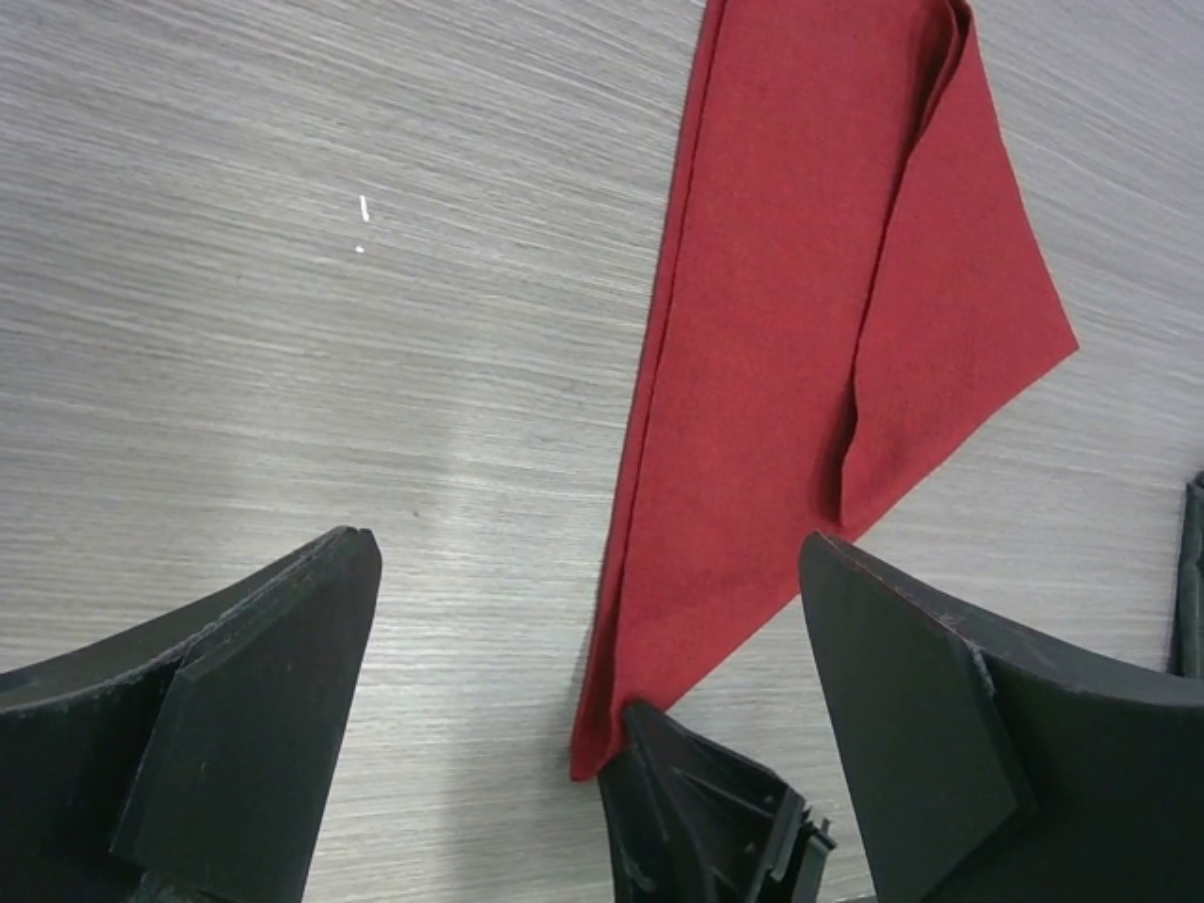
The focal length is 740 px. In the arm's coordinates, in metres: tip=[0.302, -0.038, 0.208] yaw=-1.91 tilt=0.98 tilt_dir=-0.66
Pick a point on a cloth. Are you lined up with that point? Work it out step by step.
Cloth: at (855, 300)
Going straight down, the gripper lands at: (403, 508)
Offset right in the image ≈ 0.256 m
Offset up in the image ≈ 0.117 m
Image right, in the arm's axes = (cos(yaw), sin(yaw)) = (cos(-1.91), sin(-1.91)) = (-0.333, -0.943)
Image up, in the arm's axes = (-sin(yaw), cos(yaw)) = (0.943, -0.333)
Move = offset right * image right + offset up * image up = 0.256 * (-0.333, -0.943) + 0.117 * (0.943, -0.333) = (0.025, -0.280) m
Target = tip + move = (0.302, -0.038) + (0.025, -0.280) = (0.327, -0.318) m
Length of the move = sqrt(0.025^2 + (-0.280)^2) = 0.281 m
Lined up (within 0.02 m)? 0.281 >= 0.02, so no
